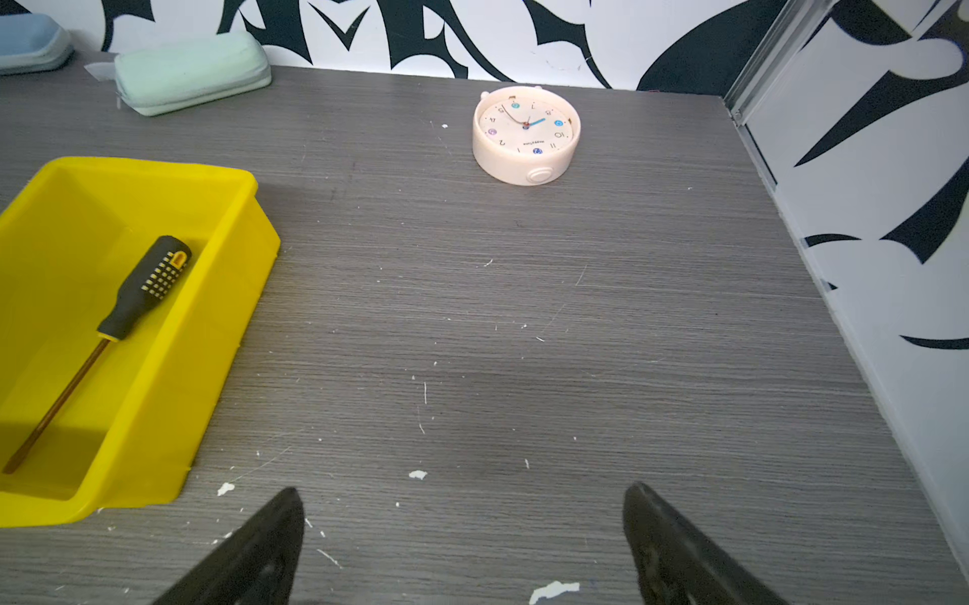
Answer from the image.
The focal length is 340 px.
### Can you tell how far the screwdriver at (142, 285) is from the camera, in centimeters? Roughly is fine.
about 29cm

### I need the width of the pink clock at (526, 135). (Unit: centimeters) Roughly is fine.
about 12cm

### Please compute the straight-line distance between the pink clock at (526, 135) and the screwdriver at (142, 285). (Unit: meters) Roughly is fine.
about 0.38m

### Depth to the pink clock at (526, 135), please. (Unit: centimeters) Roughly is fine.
about 37cm

